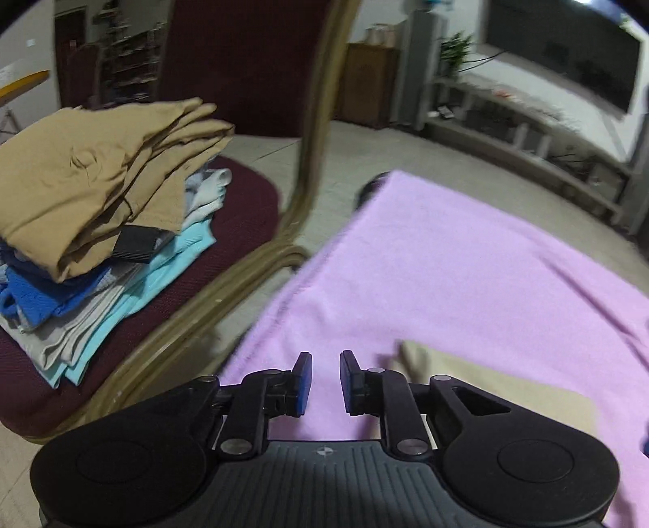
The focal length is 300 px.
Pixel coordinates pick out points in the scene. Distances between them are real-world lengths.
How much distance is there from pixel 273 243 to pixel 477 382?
0.243 m

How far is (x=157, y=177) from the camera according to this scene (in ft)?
0.631

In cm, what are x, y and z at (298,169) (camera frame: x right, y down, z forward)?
(-3.4, -14.3, 34.6)

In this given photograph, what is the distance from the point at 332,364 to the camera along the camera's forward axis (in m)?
0.232

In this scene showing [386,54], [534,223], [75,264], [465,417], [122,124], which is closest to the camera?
[465,417]

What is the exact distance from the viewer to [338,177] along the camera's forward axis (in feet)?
4.390

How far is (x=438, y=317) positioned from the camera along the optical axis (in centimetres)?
27.5

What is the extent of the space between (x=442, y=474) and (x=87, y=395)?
0.239 metres

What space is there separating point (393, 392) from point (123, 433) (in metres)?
0.078

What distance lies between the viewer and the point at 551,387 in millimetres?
214

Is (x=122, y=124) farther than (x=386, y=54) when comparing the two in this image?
No

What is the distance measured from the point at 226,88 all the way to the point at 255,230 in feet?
0.759

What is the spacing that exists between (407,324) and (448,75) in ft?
7.319

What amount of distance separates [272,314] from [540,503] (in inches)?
9.58

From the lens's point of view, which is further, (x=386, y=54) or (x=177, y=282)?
(x=386, y=54)

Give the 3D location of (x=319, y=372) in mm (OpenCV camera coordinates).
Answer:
(-6, 64, 226)

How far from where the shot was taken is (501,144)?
165.1cm

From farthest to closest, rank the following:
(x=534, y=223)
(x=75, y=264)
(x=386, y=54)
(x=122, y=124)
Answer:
1. (x=386, y=54)
2. (x=534, y=223)
3. (x=122, y=124)
4. (x=75, y=264)

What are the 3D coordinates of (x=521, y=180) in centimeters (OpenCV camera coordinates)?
(136.3, -75.8, 171.1)

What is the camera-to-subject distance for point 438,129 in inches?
76.36

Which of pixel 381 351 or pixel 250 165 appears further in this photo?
pixel 250 165

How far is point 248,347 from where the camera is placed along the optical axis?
0.771 ft

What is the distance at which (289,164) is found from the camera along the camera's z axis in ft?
4.697
